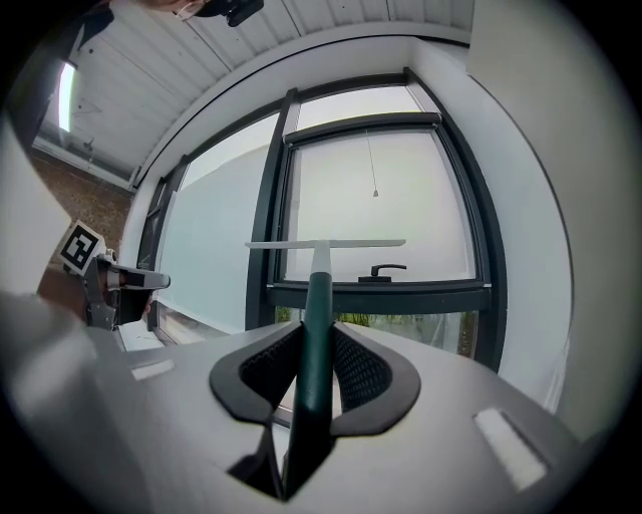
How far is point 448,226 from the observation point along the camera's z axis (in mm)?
497

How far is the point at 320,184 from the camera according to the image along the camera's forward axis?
0.708 m

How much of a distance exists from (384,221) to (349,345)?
585 mm

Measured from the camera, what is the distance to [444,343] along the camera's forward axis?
450 millimetres

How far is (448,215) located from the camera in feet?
1.652

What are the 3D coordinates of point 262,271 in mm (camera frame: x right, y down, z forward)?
(-236, 73, 583)

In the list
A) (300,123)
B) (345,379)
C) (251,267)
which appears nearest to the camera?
(345,379)

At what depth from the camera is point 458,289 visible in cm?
40.0

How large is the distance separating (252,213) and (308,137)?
0.507m

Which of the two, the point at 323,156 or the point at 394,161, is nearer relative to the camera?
the point at 394,161

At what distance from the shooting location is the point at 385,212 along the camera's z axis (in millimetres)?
588

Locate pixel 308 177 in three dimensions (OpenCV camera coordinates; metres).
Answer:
(-0.067, -0.395, 0.738)

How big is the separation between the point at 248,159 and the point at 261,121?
52.3 centimetres

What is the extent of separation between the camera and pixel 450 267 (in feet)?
1.547

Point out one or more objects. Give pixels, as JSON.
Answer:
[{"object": "window glass", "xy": [371, 206]}, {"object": "squeegee", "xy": [323, 246]}]

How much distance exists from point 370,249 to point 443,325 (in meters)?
0.426

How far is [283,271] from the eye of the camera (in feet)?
2.121

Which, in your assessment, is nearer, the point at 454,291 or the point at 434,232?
the point at 454,291
